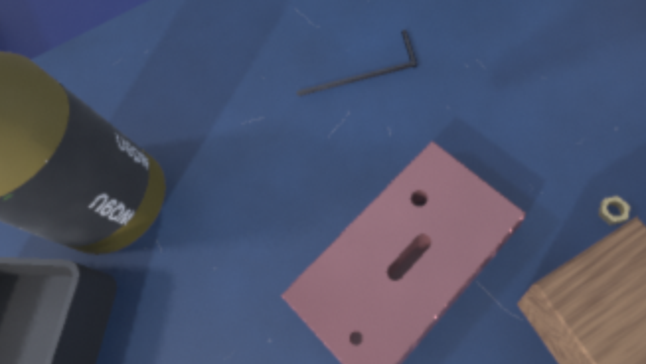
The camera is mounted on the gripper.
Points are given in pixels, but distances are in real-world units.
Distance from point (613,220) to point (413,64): 11.3 cm
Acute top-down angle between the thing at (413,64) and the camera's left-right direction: 10°
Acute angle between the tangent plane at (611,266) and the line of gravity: 90°
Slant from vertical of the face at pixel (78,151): 0°
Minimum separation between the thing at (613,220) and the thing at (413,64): 10.4 cm
